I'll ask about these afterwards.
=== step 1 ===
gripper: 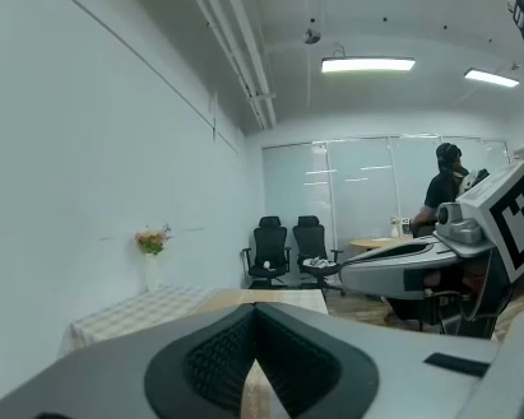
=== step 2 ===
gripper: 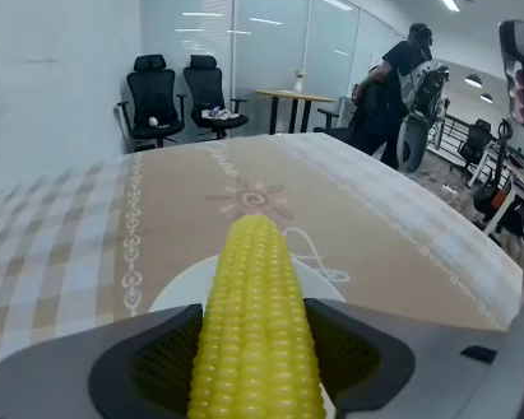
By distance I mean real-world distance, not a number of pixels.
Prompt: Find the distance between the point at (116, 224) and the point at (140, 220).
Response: approx. 0.1 ft

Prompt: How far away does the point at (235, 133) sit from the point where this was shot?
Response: approx. 8.3 ft

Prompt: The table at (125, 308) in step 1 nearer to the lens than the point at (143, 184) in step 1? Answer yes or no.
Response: yes

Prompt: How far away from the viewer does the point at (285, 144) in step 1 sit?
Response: approx. 10.0 ft

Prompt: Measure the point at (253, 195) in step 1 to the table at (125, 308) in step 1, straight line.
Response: approx. 8.3 ft

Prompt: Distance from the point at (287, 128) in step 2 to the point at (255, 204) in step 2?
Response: approx. 9.1 ft

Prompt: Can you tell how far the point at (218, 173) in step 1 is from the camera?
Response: approx. 6.6 ft

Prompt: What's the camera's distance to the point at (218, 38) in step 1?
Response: approx. 4.4 ft

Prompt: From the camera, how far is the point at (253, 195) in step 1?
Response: approx. 10.0 ft

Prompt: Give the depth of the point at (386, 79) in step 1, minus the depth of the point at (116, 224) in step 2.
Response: 8.2 ft

